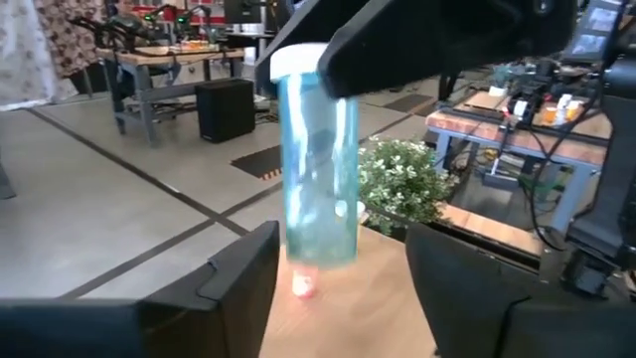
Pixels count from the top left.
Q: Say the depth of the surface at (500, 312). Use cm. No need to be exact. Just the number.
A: 6
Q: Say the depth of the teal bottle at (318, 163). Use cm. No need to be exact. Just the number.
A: 10
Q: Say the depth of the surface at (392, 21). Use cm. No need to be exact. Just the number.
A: 10
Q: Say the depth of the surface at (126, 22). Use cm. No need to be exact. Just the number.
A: 308
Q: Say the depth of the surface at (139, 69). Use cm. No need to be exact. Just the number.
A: 302
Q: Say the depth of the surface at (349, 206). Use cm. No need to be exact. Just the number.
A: 10
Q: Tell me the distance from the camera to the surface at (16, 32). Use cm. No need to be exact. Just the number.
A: 351
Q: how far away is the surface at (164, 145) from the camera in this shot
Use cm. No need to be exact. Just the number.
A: 314
